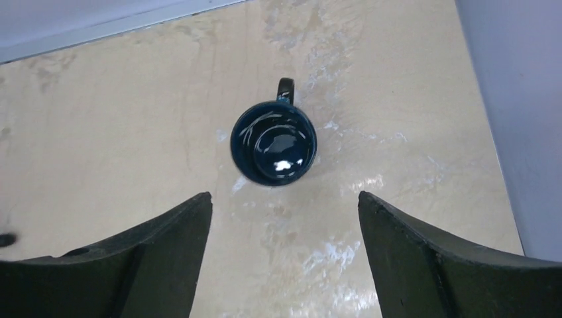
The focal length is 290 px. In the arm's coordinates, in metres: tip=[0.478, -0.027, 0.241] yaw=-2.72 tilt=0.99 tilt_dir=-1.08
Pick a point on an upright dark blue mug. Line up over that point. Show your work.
Upright dark blue mug: at (273, 142)
Where the gripper would land: (303, 214)
Gap right in the image: about -0.037 m
Gap up in the image: about 0.091 m
Image right, in the arm's axes = (cos(yaw), sin(yaw)) = (cos(-2.72), sin(-2.72)) = (-0.912, -0.409)
Image up, in the arm's axes = (-sin(yaw), cos(yaw)) = (0.409, -0.912)
Move = gap right * image right + gap up * image up = -0.037 * (-0.912, -0.409) + 0.091 * (0.409, -0.912) = (0.071, -0.068) m
New position = tip + move = (0.478, -0.027) + (0.071, -0.068) = (0.549, -0.095) m
Distance to move = sqrt(0.071^2 + (-0.068)^2) = 0.098 m
Lined up already (within 0.02 m)? 0.098 >= 0.02, so no
